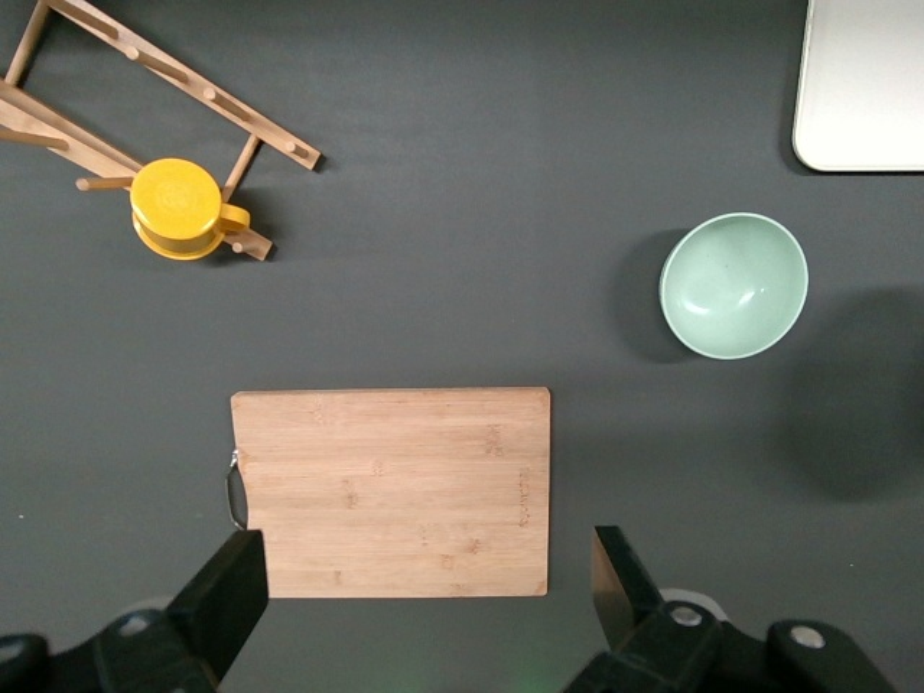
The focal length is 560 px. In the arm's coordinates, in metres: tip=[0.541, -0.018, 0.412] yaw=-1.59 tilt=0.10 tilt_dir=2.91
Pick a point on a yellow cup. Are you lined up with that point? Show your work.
Yellow cup: at (181, 217)
Spot straight below the gripper: (464, 340)
Gap right in the picture ≈ -0.223 m
Gap up in the picture ≈ 0.121 m
Picture right, in the arm's axes = (cos(yaw), sin(yaw)) = (cos(-1.59), sin(-1.59)) = (-0.019, -1.000)
Picture up, in the arm's axes = (-sin(yaw), cos(yaw)) = (1.000, -0.019)
Move = gap right × picture right + gap up × picture up = -0.223 × (-0.019, -1.000) + 0.121 × (1.000, -0.019) = (0.125, 0.221) m
Target = tip + move = (0.541, -0.018) + (0.125, 0.221) = (0.666, 0.203) m
Distance to move = √(0.125² + 0.221²) = 0.254 m
Lined up (within 0.02 m)? 0.254 ≥ 0.02, so no
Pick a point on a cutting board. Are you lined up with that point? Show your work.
Cutting board: at (386, 491)
Spot straight below the gripper: (464, 340)
Gap right in the picture ≈ -0.086 m
Gap up in the picture ≈ -0.160 m
Picture right, in the arm's axes = (cos(yaw), sin(yaw)) = (cos(-1.59), sin(-1.59)) = (-0.019, -1.000)
Picture up, in the arm's axes = (-sin(yaw), cos(yaw)) = (1.000, -0.019)
Move = gap right × picture right + gap up × picture up = -0.086 × (-0.019, -1.000) + (-0.160) × (1.000, -0.019) = (-0.158, 0.089) m
Target = tip + move = (0.541, -0.018) + (-0.158, 0.089) = (0.383, 0.071) m
Distance to move = √((-0.158)² + 0.089²) = 0.181 m
Lined up (within 0.02 m)? 0.181 ≥ 0.02, so no
